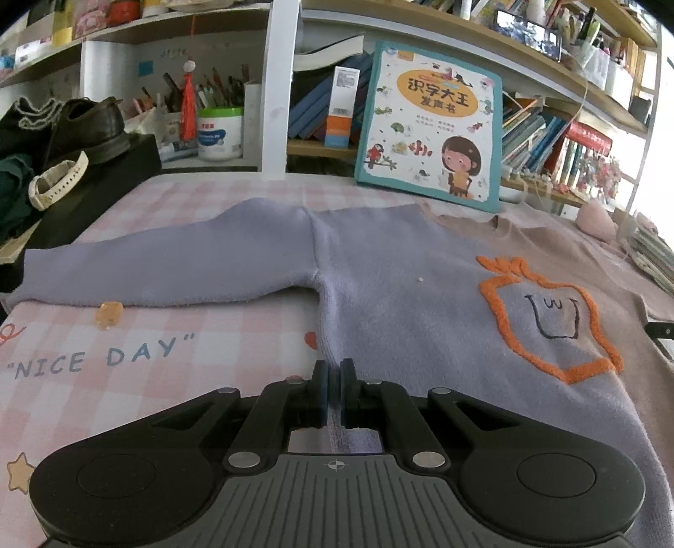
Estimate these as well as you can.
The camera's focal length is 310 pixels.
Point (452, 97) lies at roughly 43.9 cm from the camera.
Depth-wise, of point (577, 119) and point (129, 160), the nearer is point (129, 160).
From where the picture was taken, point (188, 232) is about 27.7 cm away.
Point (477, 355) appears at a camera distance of 18.0 cm.
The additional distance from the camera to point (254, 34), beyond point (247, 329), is 34.4 cm.
